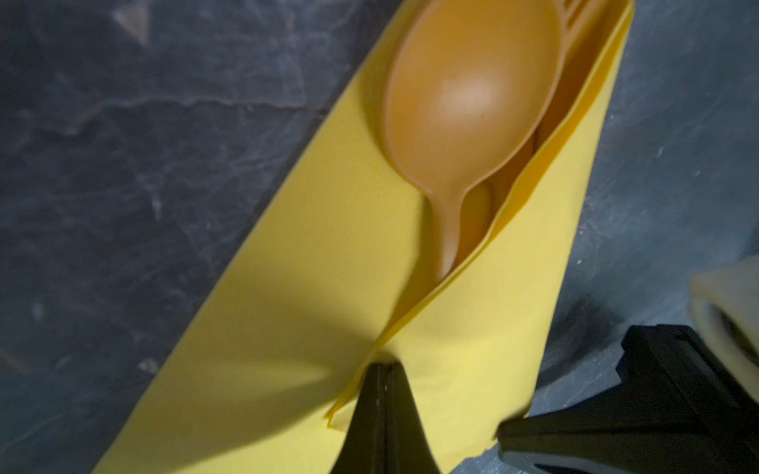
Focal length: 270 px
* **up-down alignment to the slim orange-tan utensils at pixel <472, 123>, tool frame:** up 80 mm
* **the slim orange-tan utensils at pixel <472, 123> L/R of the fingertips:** right
